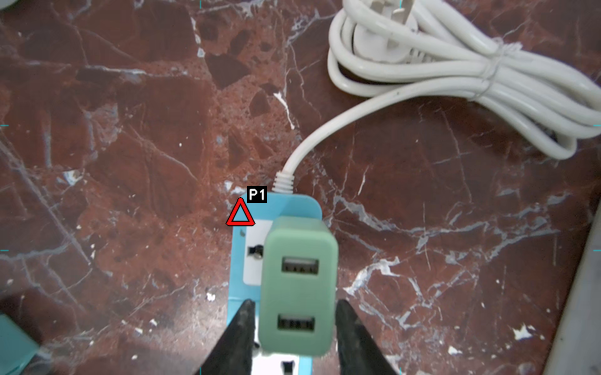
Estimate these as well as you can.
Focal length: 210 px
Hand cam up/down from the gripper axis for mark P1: up
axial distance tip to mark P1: 3.8 centimetres
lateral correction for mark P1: left
